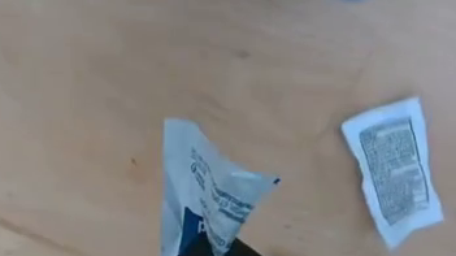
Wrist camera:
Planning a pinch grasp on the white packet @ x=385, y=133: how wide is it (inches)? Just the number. 1
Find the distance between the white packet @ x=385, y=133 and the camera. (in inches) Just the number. 7
